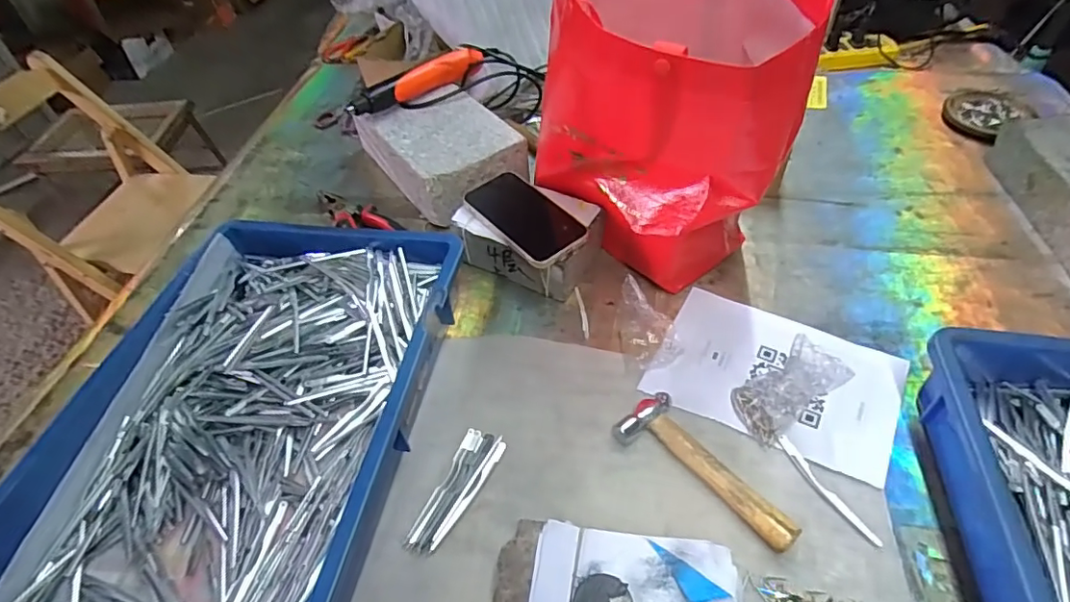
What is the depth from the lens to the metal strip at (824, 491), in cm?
44.8
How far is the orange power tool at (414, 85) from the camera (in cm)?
75.3
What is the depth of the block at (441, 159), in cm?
73.7
